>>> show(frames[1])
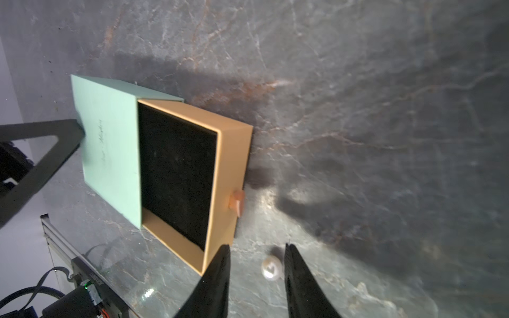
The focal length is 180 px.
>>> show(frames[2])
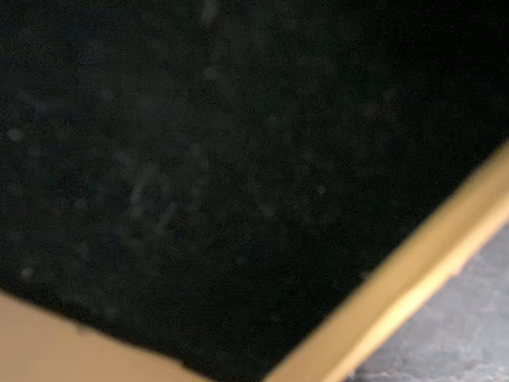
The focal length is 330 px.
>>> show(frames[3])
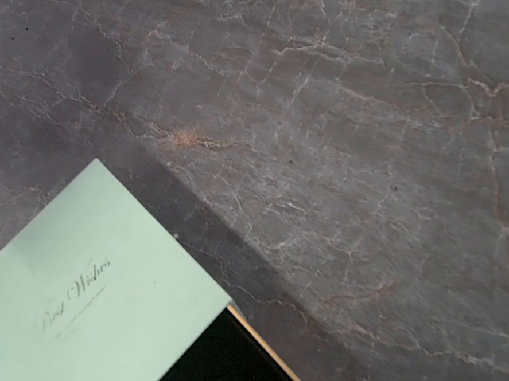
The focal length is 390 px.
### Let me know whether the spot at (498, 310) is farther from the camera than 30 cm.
nope

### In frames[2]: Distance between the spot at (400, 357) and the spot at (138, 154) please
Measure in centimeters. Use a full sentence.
From the spot at (400, 357) to the spot at (138, 154) it is 7.5 cm.

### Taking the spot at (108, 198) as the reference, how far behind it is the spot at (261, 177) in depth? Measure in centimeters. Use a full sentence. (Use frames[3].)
From the viewpoint, the spot at (261, 177) is farther than the spot at (108, 198) by approximately 3.3 cm.

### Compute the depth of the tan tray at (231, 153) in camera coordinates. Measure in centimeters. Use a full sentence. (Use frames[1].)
The z-distance from the camera to the tan tray at (231, 153) is 9.6 cm.

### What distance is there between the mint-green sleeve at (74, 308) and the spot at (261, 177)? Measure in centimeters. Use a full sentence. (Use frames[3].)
From the mint-green sleeve at (74, 308) to the spot at (261, 177) it is 10.2 cm.

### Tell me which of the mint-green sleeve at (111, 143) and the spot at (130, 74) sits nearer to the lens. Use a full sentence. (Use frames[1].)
For the mint-green sleeve at (111, 143) versus the spot at (130, 74), closer to the camera is the mint-green sleeve at (111, 143).

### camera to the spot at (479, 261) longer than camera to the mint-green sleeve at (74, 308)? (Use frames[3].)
yep

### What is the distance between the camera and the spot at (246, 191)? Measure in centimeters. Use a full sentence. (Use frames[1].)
The distance between the camera and the spot at (246, 191) comes out to 12.2 cm.

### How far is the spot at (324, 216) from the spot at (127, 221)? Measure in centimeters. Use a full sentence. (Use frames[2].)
The distance from the spot at (324, 216) to the spot at (127, 221) is 3.9 cm.

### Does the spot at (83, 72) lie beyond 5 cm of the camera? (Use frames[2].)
yep

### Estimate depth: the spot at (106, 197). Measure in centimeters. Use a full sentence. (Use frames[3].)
The camera is separated from the spot at (106, 197) by 15.9 cm.

